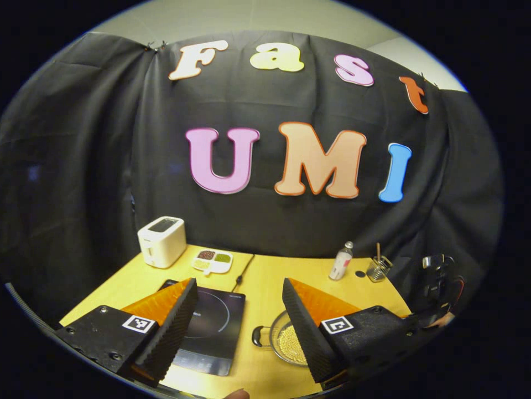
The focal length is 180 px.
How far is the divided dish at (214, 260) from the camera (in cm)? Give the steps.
Actual size ≈ 16.1 cm
Opposite edges: (192, 262), (232, 262)
Apparent size = 232 - 192 = 40 px
Distance = focal length × actual size / apparent size = 180 × 16.1 / 40 = 72.5 cm
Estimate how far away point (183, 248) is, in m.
0.740
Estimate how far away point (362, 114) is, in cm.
48.3
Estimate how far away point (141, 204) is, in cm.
78.8
